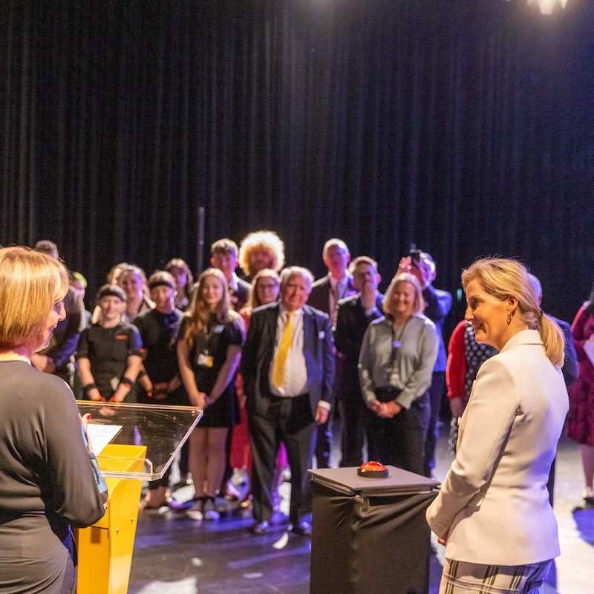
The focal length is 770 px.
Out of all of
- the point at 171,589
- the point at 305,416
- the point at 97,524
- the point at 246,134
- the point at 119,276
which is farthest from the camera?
the point at 246,134

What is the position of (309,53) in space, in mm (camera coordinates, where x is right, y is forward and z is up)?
(141, 8883, 2805)

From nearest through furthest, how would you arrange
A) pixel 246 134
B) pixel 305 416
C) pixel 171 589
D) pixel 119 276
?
pixel 171 589
pixel 305 416
pixel 119 276
pixel 246 134

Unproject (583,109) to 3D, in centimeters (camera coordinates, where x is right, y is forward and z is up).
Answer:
(313, 845, 205)

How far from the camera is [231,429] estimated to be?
5.01m

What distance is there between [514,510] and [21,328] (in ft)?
4.13

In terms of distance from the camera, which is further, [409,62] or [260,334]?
[409,62]

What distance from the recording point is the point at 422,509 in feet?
9.84

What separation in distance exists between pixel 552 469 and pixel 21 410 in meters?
3.47

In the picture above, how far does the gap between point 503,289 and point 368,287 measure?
3.20 meters

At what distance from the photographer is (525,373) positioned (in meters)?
1.92

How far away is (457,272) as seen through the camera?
29.3 feet

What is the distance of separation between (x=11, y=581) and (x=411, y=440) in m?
3.14

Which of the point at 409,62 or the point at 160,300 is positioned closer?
the point at 160,300

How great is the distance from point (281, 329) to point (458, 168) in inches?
195

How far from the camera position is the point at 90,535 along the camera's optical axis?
2.50 m

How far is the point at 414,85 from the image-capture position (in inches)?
348

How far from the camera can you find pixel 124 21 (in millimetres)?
8406

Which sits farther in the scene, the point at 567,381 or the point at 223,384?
the point at 223,384

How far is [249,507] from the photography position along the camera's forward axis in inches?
199

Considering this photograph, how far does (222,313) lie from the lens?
16.1 feet

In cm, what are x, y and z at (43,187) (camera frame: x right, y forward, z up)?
(-281, 855, 121)

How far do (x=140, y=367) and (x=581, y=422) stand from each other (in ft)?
9.64
